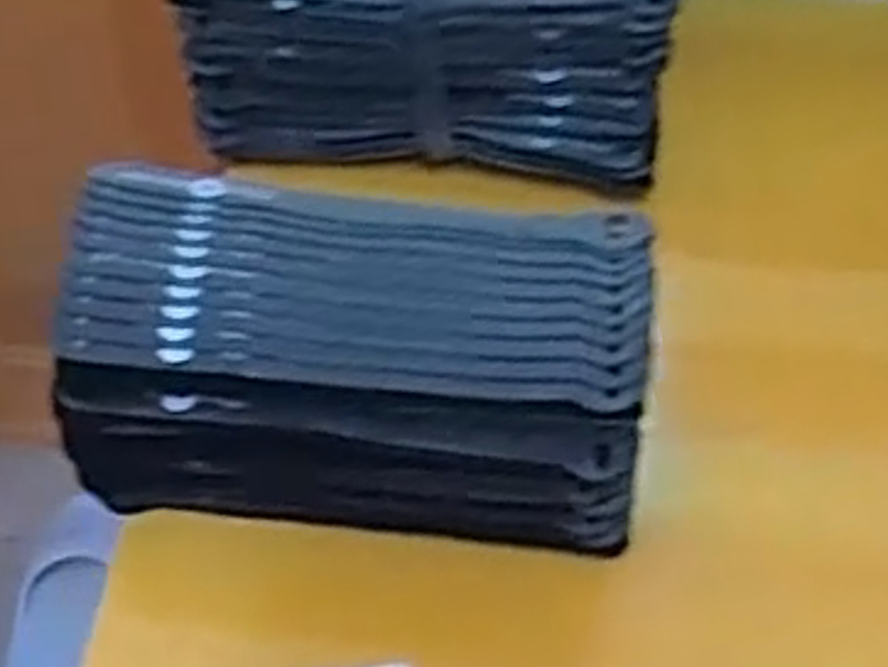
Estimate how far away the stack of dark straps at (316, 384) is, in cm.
51.0
